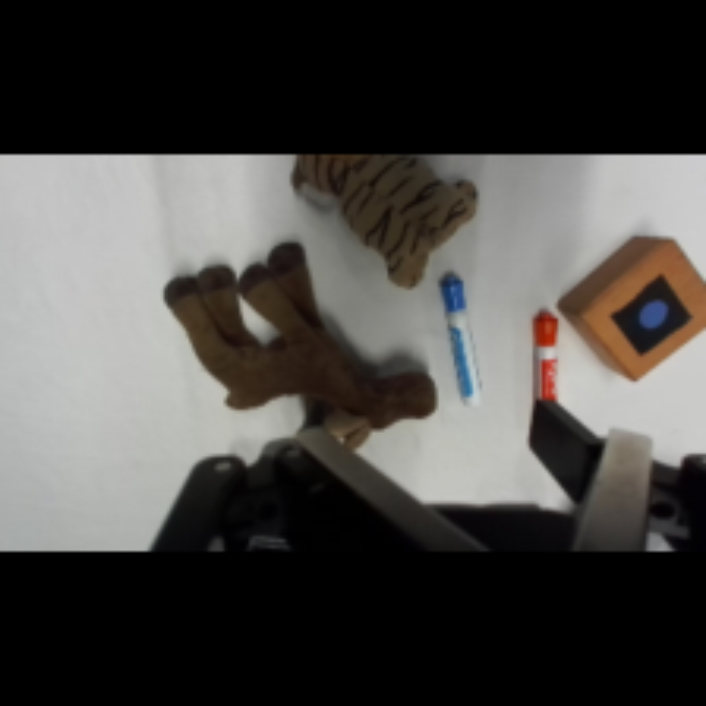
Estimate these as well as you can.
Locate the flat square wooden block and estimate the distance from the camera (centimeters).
644,307, 30.2cm
